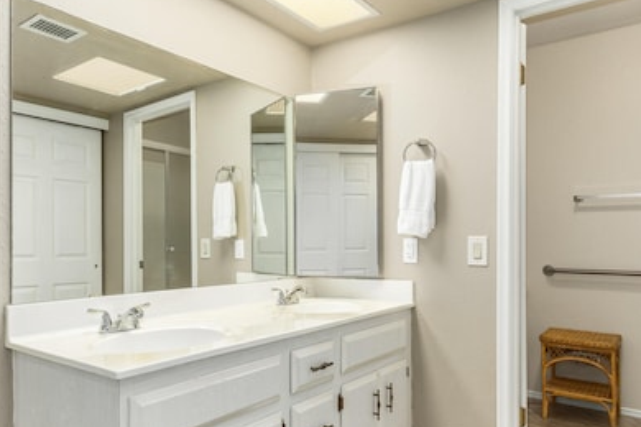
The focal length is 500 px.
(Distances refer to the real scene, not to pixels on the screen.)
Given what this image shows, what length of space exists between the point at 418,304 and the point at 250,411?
1.22 meters

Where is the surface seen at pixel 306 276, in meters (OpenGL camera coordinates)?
(-0.08, -0.35, -2.71)

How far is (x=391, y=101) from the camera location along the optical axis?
8.54 ft

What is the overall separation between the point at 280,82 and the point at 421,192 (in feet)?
3.01

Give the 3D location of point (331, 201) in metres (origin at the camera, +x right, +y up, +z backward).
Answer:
(0.05, 0.06, -2.67)

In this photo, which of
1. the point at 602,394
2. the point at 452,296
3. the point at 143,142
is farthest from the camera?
the point at 602,394

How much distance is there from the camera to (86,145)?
5.76ft

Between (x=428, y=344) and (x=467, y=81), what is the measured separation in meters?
1.23

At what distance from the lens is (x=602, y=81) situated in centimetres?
356

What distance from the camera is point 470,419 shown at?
7.56 ft

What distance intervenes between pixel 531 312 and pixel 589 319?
1.15ft

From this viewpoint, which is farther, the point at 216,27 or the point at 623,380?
the point at 623,380

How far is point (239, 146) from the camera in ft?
7.92

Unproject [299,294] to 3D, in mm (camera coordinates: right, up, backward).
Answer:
(-112, -422, -2562)

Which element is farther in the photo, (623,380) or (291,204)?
(623,380)

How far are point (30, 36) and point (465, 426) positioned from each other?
2316mm

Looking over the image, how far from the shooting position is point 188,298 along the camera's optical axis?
203 cm

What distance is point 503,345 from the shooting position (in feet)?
7.35

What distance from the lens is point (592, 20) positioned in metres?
3.38

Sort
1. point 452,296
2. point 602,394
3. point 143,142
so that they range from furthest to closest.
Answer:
point 602,394, point 452,296, point 143,142

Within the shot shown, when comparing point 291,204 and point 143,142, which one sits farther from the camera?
point 291,204

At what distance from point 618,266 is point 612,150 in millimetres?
754

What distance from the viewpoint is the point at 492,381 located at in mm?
2271
